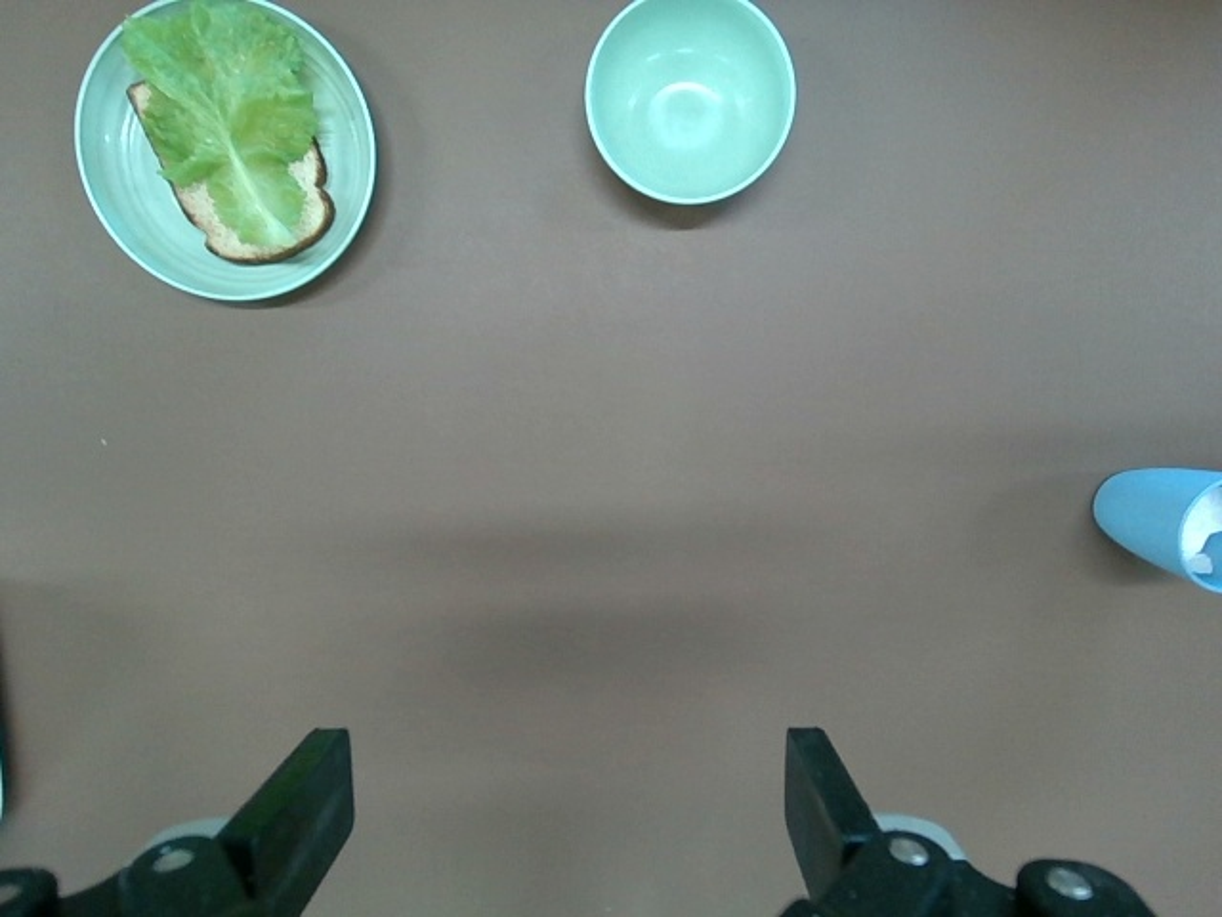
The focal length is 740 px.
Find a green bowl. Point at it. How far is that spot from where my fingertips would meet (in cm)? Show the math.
Where the fingertips would meet: at (570, 746), depth ≈ 16.4 cm
Green bowl: at (690, 81), depth ≈ 50.6 cm
Forward = object depth − fingertip depth = 50.6 − 16.4 = 34.2 cm
Right of the fingertips ≈ 6.1 cm
Down from the fingertips ≈ -32.8 cm
Straight-line distance = √(forward² + right² + down²) = √(34.2² + 6.1² + (-32.8)²) = 47.8 cm
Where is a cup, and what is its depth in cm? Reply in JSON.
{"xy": [1159, 514], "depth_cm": 49.5}
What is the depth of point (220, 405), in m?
0.54
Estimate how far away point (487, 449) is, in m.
0.55
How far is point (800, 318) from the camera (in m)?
0.54
